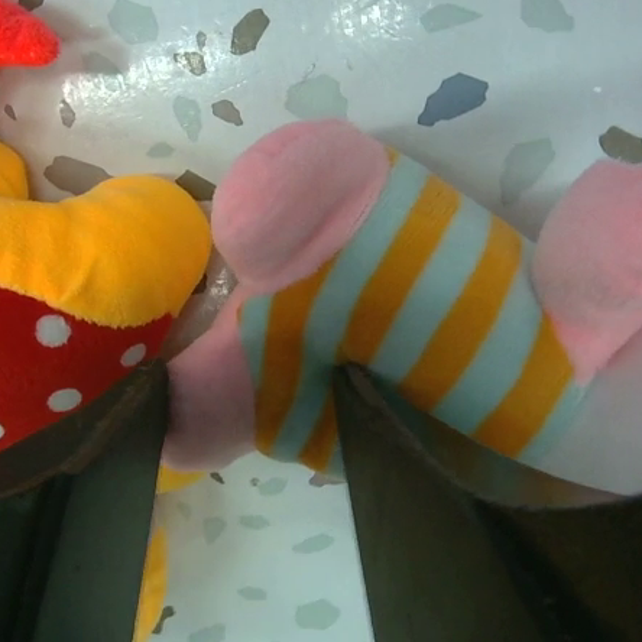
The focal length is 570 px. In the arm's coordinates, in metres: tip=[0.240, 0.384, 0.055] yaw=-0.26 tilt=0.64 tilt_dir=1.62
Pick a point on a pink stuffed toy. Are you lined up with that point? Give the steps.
Pink stuffed toy: pixel (365, 262)
Spot straight below the gripper: (250, 371)
Error right in the picture ~ 0.028 m
Error up in the picture ~ 0.032 m
Picture right, in the arm's axes = (cos(yaw), sin(yaw)) = (cos(-0.26), sin(-0.26)) = (0.966, -0.257)
Picture up, in the arm's axes = (-sin(yaw), cos(yaw)) = (0.257, 0.966)
Move = error right * picture right + error up * picture up = 0.028 * (0.966, -0.257) + 0.032 * (0.257, 0.966) = (0.035, 0.024) m
New position = tip + move = (0.240, 0.384) + (0.035, 0.024) = (0.275, 0.408) m
Distance to move = sqrt(0.035**2 + 0.024**2) = 0.042 m
Lined up (within 0.02 m)? 0.042 >= 0.02, so no
